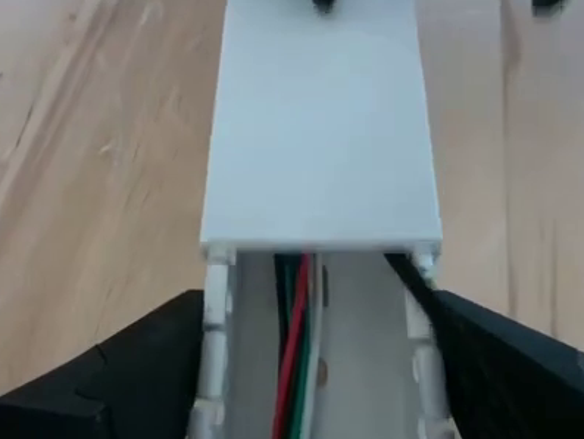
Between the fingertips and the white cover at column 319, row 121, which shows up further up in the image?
the white cover at column 319, row 121

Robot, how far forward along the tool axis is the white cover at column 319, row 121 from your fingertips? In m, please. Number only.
0.012

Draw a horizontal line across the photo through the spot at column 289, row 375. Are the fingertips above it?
yes

